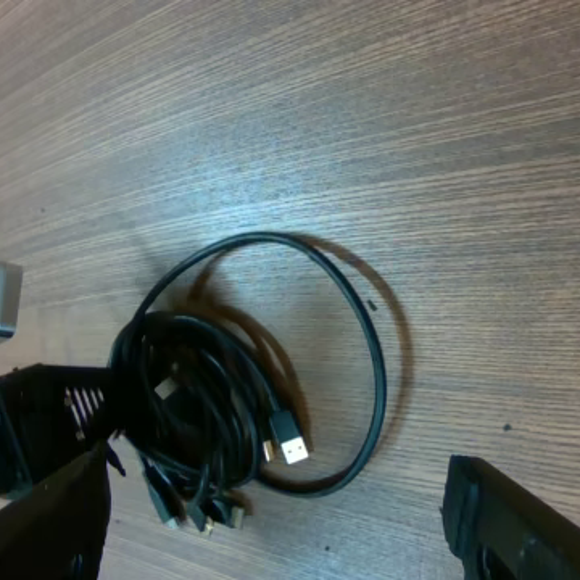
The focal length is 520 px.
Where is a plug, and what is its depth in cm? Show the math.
Location: (287, 435)
Edges: (278, 411), (297, 461)
Span in pixels = √((297 − 278)² + (461 − 411)²) = 53 px
True span ≈ 2.9 cm
Distance = focal length × true span / span in pixels = 520 × 2.9 / 53 = 28.5 cm
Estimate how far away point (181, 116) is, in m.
0.328
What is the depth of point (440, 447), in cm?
24.6
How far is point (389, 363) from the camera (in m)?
0.258
